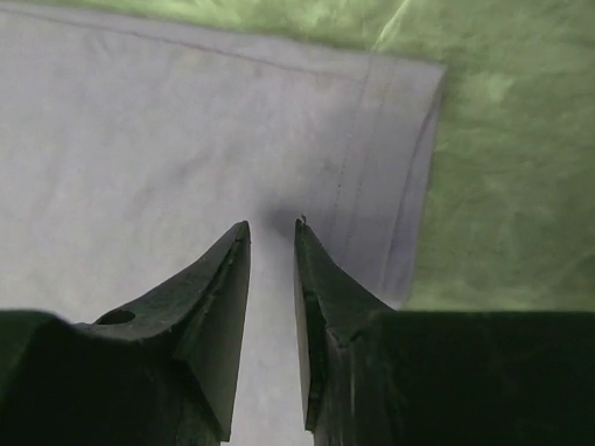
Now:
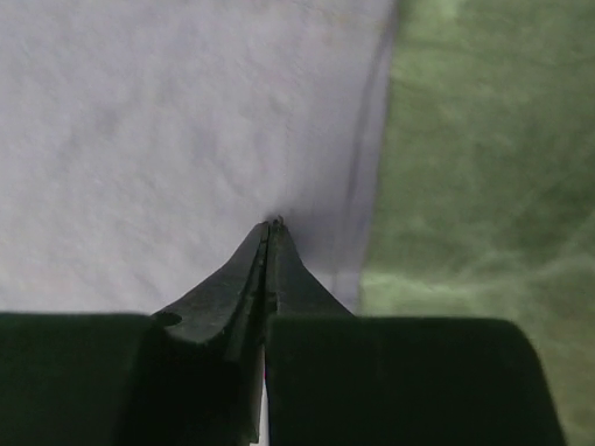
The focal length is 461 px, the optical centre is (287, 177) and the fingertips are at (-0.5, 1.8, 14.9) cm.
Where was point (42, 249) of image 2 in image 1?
[111, 281]
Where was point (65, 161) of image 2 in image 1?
[140, 206]
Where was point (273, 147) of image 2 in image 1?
[324, 203]
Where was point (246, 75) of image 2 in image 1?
[305, 140]
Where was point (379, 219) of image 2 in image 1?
[421, 276]
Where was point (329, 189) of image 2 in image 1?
[373, 243]
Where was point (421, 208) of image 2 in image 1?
[463, 269]
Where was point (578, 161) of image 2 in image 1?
out of view
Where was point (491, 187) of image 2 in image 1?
[531, 253]
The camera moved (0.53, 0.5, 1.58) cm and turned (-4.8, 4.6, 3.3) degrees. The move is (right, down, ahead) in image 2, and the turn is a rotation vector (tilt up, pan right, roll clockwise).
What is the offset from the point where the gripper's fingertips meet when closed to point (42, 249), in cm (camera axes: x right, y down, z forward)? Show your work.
Same point in image 1: (111, 281)
Lens distortion: small
Corrected for the turn = (111, 281) rotated by (4.8, -4.6, -3.3) degrees = (76, 255)
Shift in x = 76 − 42 = 34 px
Pixels from centre = 76 − 287 = -211 px
Depth = (focal length × move right − pixels from centre × move ahead) / shift = (461 × 0.53 − (-211) × 1.58) / 34 = (244.33 − (-333.38)) / 34 = 577.71 / 34 = 17.0 cm
Right of the camera = (x − centre x) × depth / focal length = (42 − 287) × 17.0 / 461 = -9.0 cm
Down from the camera = (y − centre y) × depth / focal length = (249 − 177) × 17.0 / 461 = 2.7 cm
Offset = (right, down, depth) − fingertips = (-9.0, 2.7, 17.0) − (-0.5, 1.8, 14.9) = (-8.5, 0.9, 2.1) cm
If I closed now, would that point be between the fingertips? no
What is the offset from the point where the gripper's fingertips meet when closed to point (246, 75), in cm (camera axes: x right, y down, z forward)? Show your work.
Same point in image 1: (305, 140)
Lens distortion: small
Corrected for the turn = (305, 140) rotated by (4.8, -4.6, -3.3) degrees = (265, 101)
Shift in y = 101 − 75 = 26 px
Pixels from centre = 101 − 177 = -76 px
Depth = (focal length × move down − pixels from centre × move ahead) / shift = (461 × 0.5 − (-76) × 1.58) / 26 = (230.5 − (-120.08)) / 26 = 350.58 / 26 = 13.5 cm
Right of the camera = (x − centre x) × depth / focal length = (246 − 287) × 13.5 / 461 = -1.2 cm
Down from the camera = (y − centre y) × depth / focal length = (75 − 177) × 13.5 / 461 = -3.0 cm
Offset = (right, down, depth) − fingertips = (-1.2, -3.0, 13.5) − (-0.5, 1.8, 14.9) = (-0.7, -4.8, -1.4) cm
If I closed now, would that point be between the fingertips? no
